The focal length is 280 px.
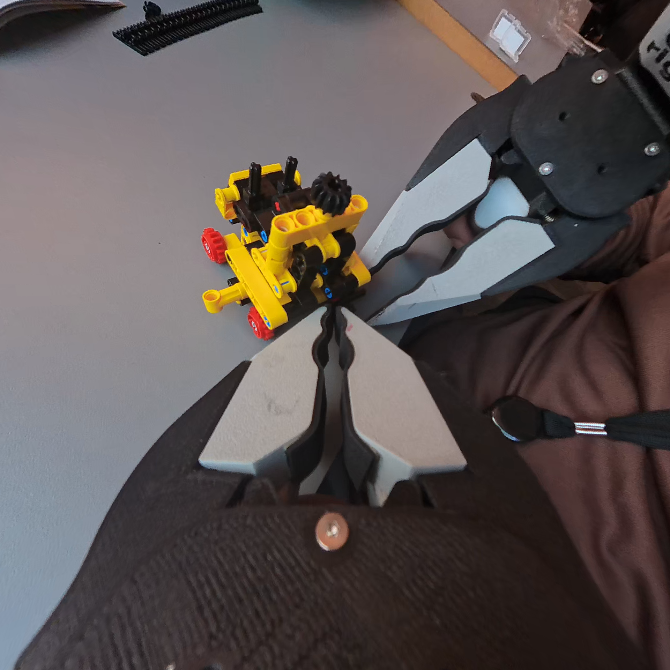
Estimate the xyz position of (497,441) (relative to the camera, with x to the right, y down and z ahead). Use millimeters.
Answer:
(40, 26, 69)

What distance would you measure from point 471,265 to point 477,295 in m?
0.016

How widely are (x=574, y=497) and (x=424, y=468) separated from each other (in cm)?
18.0

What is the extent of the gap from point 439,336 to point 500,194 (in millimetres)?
148

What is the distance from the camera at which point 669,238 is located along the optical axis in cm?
24.8

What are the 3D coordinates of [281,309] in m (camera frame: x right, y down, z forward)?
(-0.022, -0.010, 0.116)

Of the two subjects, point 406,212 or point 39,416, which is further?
point 406,212

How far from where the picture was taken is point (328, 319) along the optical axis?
0.403 ft

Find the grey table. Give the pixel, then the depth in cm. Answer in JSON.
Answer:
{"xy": [109, 217], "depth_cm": 14.2}

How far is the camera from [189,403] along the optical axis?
0.125 metres

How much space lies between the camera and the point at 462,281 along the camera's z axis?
0.491ft

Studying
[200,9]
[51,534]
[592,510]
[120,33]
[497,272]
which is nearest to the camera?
[51,534]

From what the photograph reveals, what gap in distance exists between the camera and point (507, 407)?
0.650 ft

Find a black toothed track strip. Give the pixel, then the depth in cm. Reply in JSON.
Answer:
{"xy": [188, 25], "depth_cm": 21.8}

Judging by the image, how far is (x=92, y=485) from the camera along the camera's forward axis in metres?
0.104

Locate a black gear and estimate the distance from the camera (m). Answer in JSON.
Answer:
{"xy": [331, 192], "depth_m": 0.089}

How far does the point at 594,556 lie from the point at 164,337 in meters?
0.262

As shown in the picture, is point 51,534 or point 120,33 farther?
point 120,33

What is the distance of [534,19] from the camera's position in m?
0.556

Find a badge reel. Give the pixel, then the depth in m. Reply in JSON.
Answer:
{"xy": [515, 419], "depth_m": 0.193}

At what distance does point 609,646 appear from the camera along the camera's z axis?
41mm
